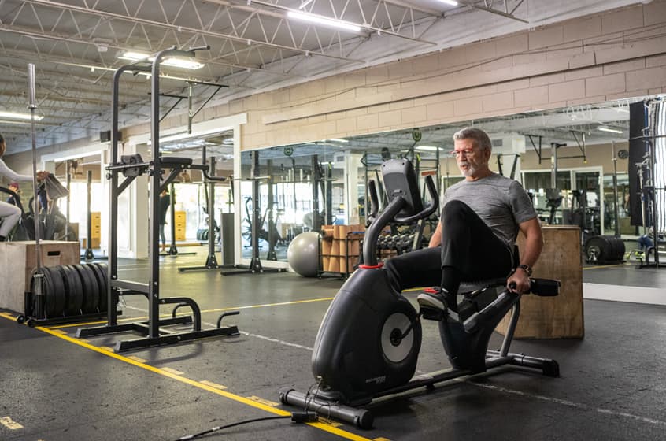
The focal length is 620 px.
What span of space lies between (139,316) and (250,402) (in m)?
3.10

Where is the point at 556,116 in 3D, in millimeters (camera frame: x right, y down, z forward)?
(2705, -1264, 7516)

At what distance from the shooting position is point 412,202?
2855 millimetres

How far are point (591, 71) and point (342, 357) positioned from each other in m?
5.61

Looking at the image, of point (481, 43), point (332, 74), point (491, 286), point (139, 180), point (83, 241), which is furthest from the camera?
point (83, 241)

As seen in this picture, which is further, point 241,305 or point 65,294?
point 241,305

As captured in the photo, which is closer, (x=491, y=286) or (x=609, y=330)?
(x=491, y=286)

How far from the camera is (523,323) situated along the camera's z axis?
4.38m

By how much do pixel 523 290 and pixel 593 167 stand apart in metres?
7.94

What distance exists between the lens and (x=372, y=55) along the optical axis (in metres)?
9.36

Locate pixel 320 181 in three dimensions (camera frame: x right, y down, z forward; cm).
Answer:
(-21, -64, 1016)

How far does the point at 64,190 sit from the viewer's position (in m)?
6.63

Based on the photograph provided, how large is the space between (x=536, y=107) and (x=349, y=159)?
3378 mm

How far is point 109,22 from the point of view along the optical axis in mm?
8664

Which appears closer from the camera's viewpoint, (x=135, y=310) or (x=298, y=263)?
(x=135, y=310)

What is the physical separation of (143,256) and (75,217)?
42.1 ft

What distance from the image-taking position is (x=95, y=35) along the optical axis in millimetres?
9914

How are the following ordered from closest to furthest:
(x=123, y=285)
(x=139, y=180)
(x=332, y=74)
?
1. (x=123, y=285)
2. (x=332, y=74)
3. (x=139, y=180)

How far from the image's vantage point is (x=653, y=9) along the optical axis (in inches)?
252

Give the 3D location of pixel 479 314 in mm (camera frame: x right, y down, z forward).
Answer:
(703, 453, 2986)

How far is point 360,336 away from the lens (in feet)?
8.51

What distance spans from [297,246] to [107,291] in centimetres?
424

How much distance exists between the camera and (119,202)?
15148 mm
